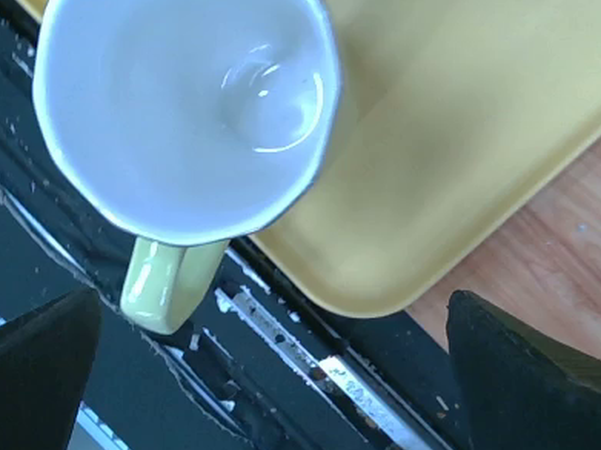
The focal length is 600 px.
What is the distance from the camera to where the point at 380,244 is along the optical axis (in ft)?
0.856

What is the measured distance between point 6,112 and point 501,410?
0.269 meters

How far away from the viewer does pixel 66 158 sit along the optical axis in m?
0.161

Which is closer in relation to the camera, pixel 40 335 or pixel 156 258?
pixel 40 335

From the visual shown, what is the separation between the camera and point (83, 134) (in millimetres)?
169

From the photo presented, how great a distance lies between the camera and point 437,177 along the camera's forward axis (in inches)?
9.91

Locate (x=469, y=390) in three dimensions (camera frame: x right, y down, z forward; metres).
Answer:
(0.038, 0.037, 0.135)

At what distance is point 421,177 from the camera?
253mm

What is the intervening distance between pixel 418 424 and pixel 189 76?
18.6 cm

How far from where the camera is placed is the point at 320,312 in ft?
0.912

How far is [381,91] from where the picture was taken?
251mm

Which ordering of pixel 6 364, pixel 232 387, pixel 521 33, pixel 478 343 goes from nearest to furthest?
pixel 6 364 < pixel 478 343 < pixel 521 33 < pixel 232 387

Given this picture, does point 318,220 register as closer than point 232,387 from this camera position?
Yes

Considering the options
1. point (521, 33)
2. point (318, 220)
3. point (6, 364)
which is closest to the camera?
point (6, 364)

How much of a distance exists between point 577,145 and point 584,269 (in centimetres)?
5.4

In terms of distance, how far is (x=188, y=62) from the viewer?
0.690 ft

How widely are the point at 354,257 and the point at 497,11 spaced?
116 millimetres

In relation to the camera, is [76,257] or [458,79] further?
[76,257]

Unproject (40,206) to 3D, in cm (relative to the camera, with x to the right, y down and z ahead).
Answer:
(-12.8, -0.9, 29.4)

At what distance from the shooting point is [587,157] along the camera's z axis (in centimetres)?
24.2

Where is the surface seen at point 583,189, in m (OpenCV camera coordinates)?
(0.116, -0.015, 0.245)

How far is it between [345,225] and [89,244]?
12.6 cm

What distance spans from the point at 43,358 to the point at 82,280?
0.609 ft
